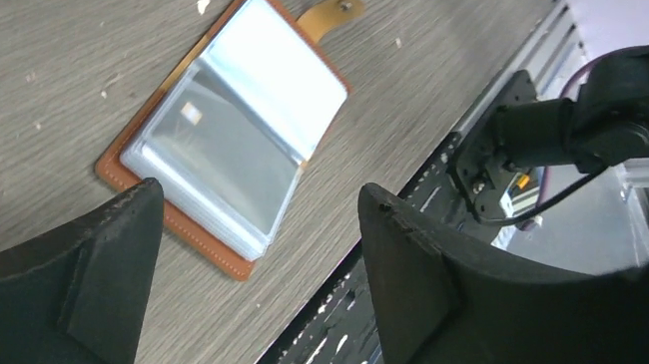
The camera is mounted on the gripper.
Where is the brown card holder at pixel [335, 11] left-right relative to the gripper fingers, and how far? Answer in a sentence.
The sideways correction needed to align the end effector with the brown card holder is 5.0 cm right.
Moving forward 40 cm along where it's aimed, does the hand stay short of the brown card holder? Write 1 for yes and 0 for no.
0
